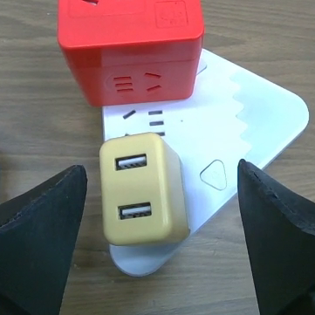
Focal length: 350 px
How far is it from the fingertips to the white power strip seen at (250,113)? Reply in plain English.
I'd put it at 0.075 meters.
How far is it from the fingertips to the red cube socket seen at (129,12)? Reply in plain English.
I'd put it at 0.068 meters.
How far is it from the fingertips to the yellow two-port USB charger plug seen at (145,191)? Reply in plain English.
I'd put it at 0.014 meters.
